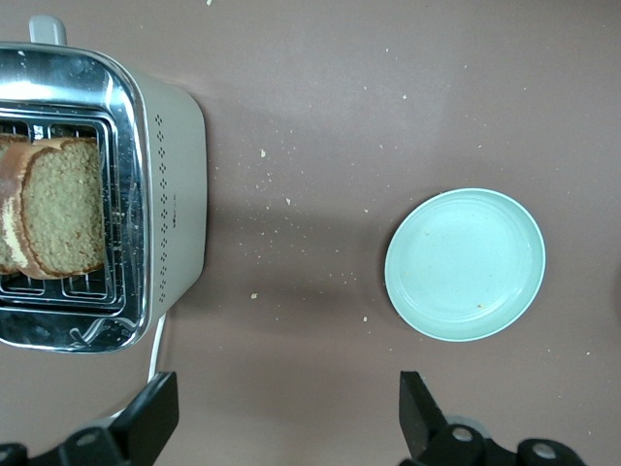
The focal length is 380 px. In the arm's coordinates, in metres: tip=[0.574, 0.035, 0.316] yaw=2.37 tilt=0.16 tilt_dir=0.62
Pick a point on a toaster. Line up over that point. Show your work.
Toaster: at (61, 89)
Going straight down, the gripper lands at: (312, 224)
Offset right in the picture ~ -0.173 m
Offset up in the picture ~ 0.141 m
Picture right, in the arm's axes = (cos(yaw), sin(yaw)) = (cos(2.37), sin(2.37)) = (-0.717, 0.697)
Picture up, in the arm's axes = (-sin(yaw), cos(yaw)) = (-0.697, -0.717)
Move = offset right * picture right + offset up * picture up = -0.173 * (-0.717, 0.697) + 0.141 * (-0.697, -0.717) = (0.026, -0.222) m
New position = tip + move = (0.574, 0.035) + (0.026, -0.222) = (0.600, -0.187) m
Distance to move = sqrt(0.026**2 + (-0.222)**2) = 0.224 m
Already lined up (within 0.02 m)? 0.224 >= 0.02, so no
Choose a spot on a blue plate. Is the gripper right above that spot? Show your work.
Blue plate: at (467, 254)
Going straight down, the gripper lands at: (312, 224)
Offset right in the picture ~ 0.197 m
Offset up in the picture ~ -0.043 m
Picture right, in the arm's axes = (cos(yaw), sin(yaw)) = (cos(2.37), sin(2.37)) = (-0.717, 0.697)
Picture up, in the arm's axes = (-sin(yaw), cos(yaw)) = (-0.697, -0.717)
Move = offset right * picture right + offset up * picture up = 0.197 * (-0.717, 0.697) + (-0.043) * (-0.697, -0.717) = (-0.111, 0.168) m
New position = tip + move = (0.574, 0.035) + (-0.111, 0.168) = (0.463, 0.203) m
Distance to move = sqrt((-0.111)**2 + 0.168**2) = 0.201 m
Lined up (within 0.02 m)? 0.201 >= 0.02, so no
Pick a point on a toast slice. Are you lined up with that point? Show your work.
Toast slice: at (50, 177)
Going straight down, the gripper lands at: (312, 224)
Offset right in the picture ~ -0.175 m
Offset up in the picture ~ 0.081 m
Picture right, in the arm's axes = (cos(yaw), sin(yaw)) = (cos(2.37), sin(2.37)) = (-0.717, 0.697)
Picture up, in the arm's axes = (-sin(yaw), cos(yaw)) = (-0.697, -0.717)
Move = offset right * picture right + offset up * picture up = -0.175 * (-0.717, 0.697) + 0.081 * (-0.697, -0.717) = (0.069, -0.180) m
New position = tip + move = (0.574, 0.035) + (0.069, -0.180) = (0.643, -0.145) m
Distance to move = sqrt(0.069**2 + (-0.180)**2) = 0.193 m
Lined up (within 0.02 m)? 0.193 >= 0.02, so no
